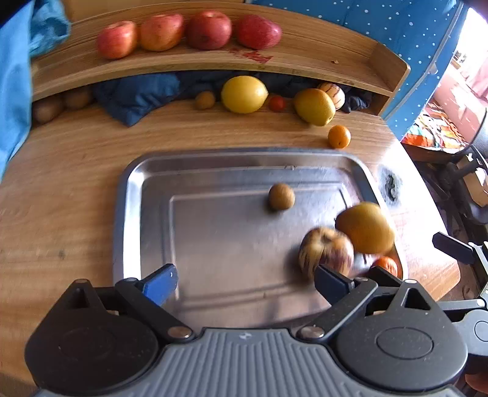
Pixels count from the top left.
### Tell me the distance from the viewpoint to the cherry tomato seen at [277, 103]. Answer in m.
0.31

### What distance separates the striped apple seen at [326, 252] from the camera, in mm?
172

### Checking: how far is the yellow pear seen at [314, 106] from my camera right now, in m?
0.28

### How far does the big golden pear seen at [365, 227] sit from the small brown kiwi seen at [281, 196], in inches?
3

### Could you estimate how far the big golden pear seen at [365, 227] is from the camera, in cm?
19

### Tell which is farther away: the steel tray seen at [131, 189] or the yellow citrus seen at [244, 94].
yellow citrus

